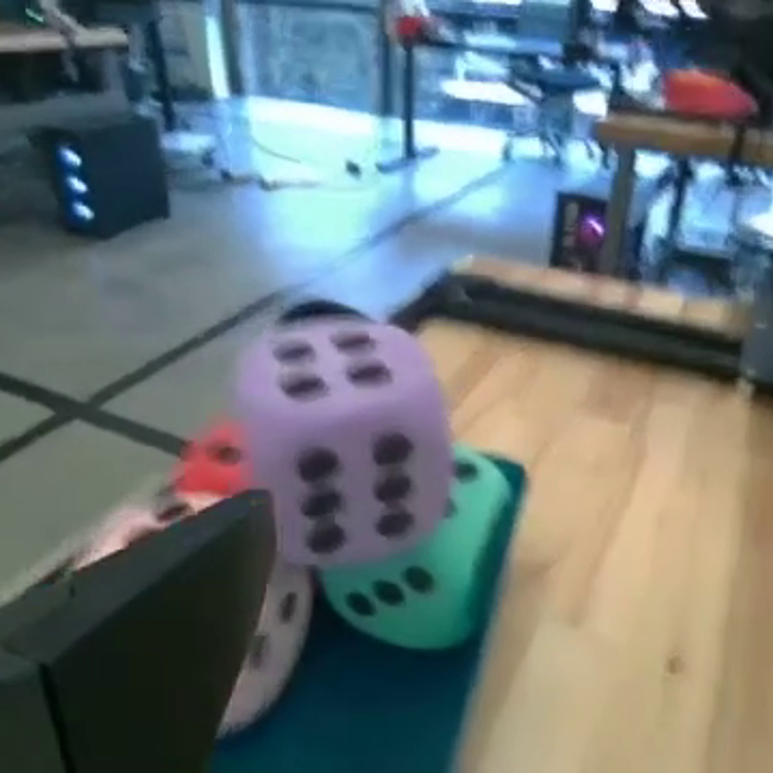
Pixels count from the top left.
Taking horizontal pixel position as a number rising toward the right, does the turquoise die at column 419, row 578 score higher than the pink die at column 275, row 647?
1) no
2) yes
2
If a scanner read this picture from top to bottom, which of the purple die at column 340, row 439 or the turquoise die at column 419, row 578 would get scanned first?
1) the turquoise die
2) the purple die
2
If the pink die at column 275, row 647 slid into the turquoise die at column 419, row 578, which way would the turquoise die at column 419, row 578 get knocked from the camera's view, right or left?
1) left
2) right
2
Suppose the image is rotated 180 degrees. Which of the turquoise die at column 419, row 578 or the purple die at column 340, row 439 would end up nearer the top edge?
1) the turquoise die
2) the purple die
1
